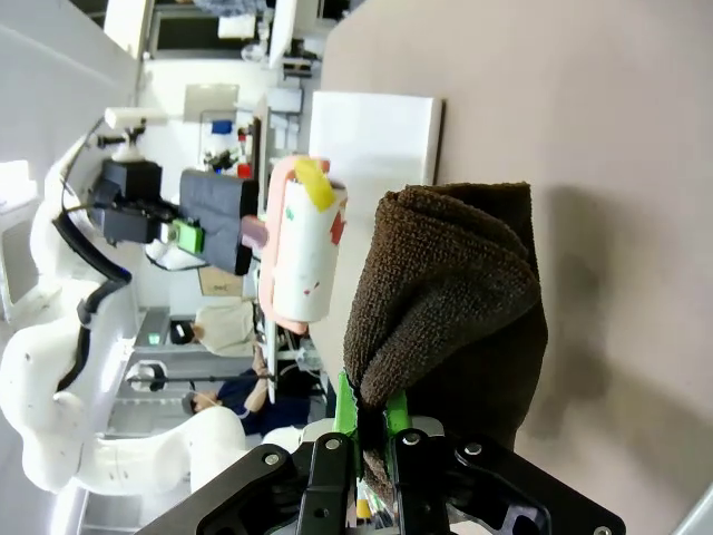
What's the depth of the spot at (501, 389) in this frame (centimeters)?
14.3 cm
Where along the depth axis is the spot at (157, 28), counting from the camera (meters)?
4.261 m
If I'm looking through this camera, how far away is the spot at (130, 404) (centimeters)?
350.0 cm
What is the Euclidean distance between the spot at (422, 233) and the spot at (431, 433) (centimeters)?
5.7 cm
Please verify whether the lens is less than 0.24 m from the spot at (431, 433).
yes
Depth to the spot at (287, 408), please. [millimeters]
2756 mm
